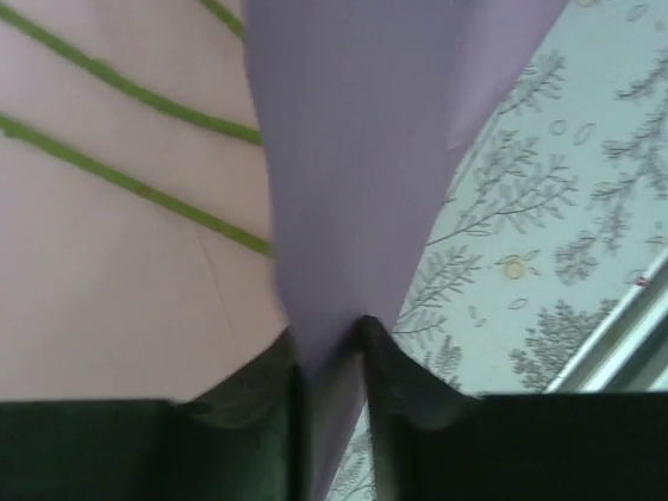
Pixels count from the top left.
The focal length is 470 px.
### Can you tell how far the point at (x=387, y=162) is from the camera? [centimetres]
around 16.9 cm

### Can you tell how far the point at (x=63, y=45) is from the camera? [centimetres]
around 18.8 cm

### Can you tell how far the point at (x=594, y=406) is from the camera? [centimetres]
around 3.3 cm

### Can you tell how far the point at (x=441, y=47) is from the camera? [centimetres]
around 18.4 cm

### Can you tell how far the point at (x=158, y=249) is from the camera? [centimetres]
around 18.9 cm

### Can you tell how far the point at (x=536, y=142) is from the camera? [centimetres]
around 19.4 cm

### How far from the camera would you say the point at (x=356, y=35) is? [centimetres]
around 17.7 cm

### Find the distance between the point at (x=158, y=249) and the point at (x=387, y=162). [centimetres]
around 9.7 cm

